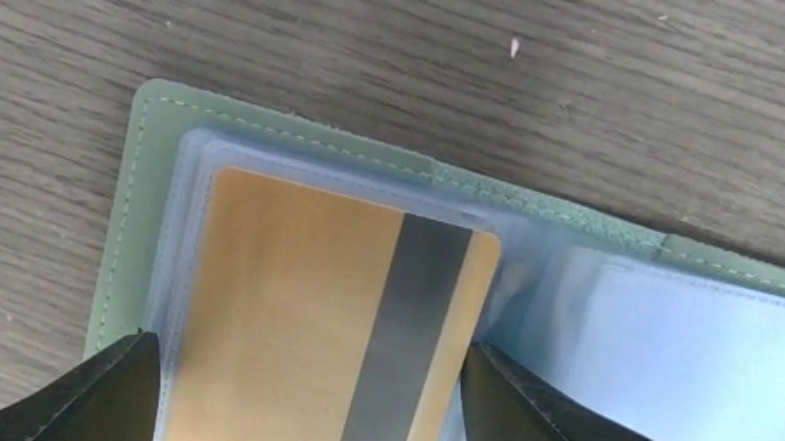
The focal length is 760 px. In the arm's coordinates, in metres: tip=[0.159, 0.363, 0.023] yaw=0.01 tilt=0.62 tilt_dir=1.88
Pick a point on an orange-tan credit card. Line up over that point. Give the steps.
Orange-tan credit card: pixel (290, 346)
Spot straight below the gripper: (302, 361)
Offset right in the image: about -0.002 m
Offset up in the image: about 0.003 m
Image right, in the arm's axes = (cos(yaw), sin(yaw)) = (cos(0.01), sin(0.01)) = (1.000, 0.010)
Image up, in the arm's axes = (-sin(yaw), cos(yaw)) = (-0.010, 1.000)
Move = offset right * image right + offset up * image up = -0.002 * (1.000, 0.010) + 0.003 * (-0.010, 1.000) = (-0.002, 0.003) m
New position = tip + move = (0.159, 0.363) + (-0.002, 0.003) = (0.157, 0.366) m
Length of the move = sqrt((-0.002)^2 + 0.003^2) = 0.004 m
Lined up before the move (within 0.02 m)? 0.004 < 0.02, so yes
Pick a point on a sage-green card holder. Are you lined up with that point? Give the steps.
Sage-green card holder: pixel (152, 189)
Spot straight below the gripper: (302, 361)
Offset right in the image: about -0.033 m
Offset up in the image: about 0.031 m
Image right, in the arm's axes = (cos(yaw), sin(yaw)) = (cos(0.01), sin(0.01)) = (1.000, 0.010)
Image up, in the arm's axes = (-sin(yaw), cos(yaw)) = (-0.010, 1.000)
Move = offset right * image right + offset up * image up = -0.033 * (1.000, 0.010) + 0.031 * (-0.010, 1.000) = (-0.033, 0.031) m
New position = tip + move = (0.159, 0.363) + (-0.033, 0.031) = (0.126, 0.394) m
Length of the move = sqrt((-0.033)^2 + 0.031^2) = 0.045 m
Lined up (within 0.02 m)? 0.045 >= 0.02, so no
